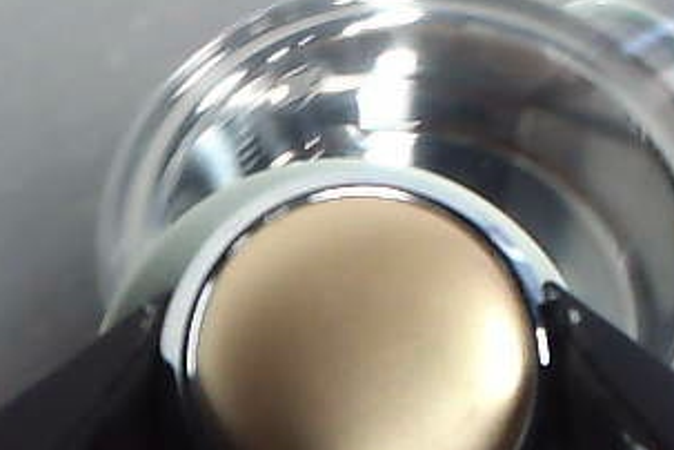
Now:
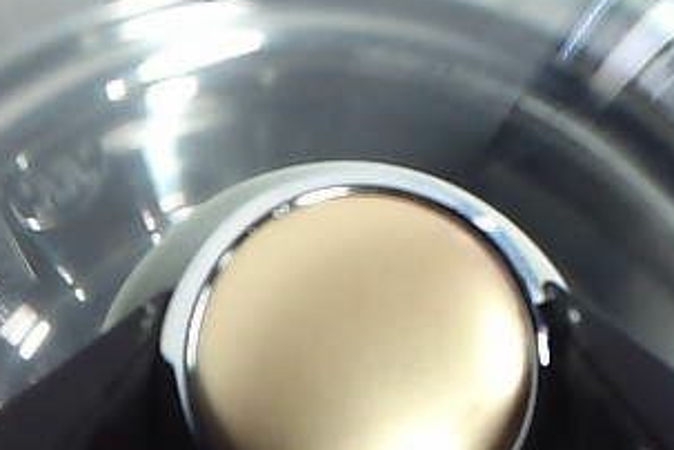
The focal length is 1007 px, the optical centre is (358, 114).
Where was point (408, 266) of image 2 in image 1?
moved
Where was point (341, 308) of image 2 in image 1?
moved
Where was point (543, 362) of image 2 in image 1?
moved
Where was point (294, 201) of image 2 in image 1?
moved
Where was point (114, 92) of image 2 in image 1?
[344, 2]
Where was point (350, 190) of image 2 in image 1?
moved
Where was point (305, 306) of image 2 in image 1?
moved
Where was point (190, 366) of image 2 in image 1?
moved
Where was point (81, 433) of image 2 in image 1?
on the gripper
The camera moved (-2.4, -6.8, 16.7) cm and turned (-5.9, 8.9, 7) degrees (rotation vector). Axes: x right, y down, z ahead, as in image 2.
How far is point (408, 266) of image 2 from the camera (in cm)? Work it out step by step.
Match in image 1: it moved, so can't triangulate
Depth ≈ 11.2 cm
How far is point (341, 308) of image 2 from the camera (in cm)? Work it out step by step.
Match in image 1: it moved, so can't triangulate
Depth ≈ 10.9 cm
